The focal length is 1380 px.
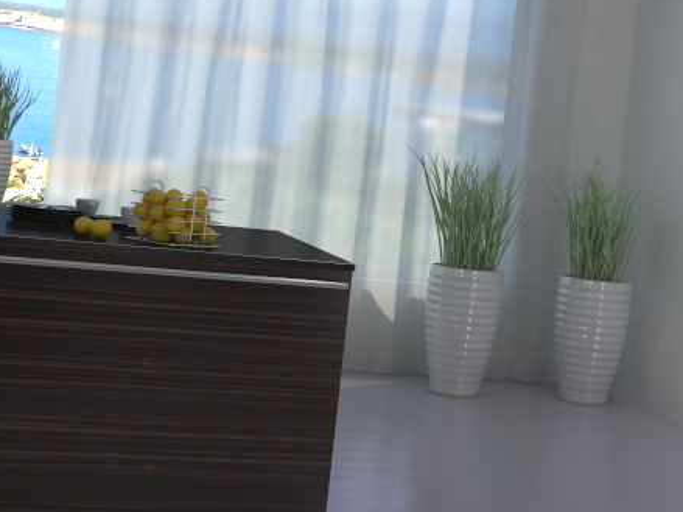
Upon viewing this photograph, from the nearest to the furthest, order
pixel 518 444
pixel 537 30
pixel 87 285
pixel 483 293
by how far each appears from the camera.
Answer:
pixel 87 285 → pixel 518 444 → pixel 483 293 → pixel 537 30

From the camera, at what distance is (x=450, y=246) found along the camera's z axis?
706cm

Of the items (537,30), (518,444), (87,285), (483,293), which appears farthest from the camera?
(537,30)

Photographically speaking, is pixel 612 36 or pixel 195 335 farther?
pixel 612 36

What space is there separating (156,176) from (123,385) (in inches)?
137

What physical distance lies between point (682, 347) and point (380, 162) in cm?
189

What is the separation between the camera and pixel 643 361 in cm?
738

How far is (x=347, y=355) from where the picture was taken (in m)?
7.54

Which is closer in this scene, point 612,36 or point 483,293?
point 483,293

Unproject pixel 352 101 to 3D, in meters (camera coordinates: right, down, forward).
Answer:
(0.06, -0.83, 7.42)

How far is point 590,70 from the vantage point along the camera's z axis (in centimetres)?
778

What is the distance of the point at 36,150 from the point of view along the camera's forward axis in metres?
7.29

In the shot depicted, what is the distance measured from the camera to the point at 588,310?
7.10m

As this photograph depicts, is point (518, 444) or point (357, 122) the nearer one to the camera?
point (518, 444)

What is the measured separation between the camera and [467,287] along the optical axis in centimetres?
696

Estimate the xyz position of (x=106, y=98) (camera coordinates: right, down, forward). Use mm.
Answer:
(-1193, -806, 7133)

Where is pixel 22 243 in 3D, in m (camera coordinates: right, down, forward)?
(-0.84, -0.04, 3.77)

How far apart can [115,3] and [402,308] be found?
2.22 m

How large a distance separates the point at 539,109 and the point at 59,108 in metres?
2.59

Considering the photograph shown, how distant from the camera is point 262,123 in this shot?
7.28 metres

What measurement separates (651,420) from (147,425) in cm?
368

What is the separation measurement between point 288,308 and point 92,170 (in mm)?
3422

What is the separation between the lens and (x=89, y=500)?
388cm
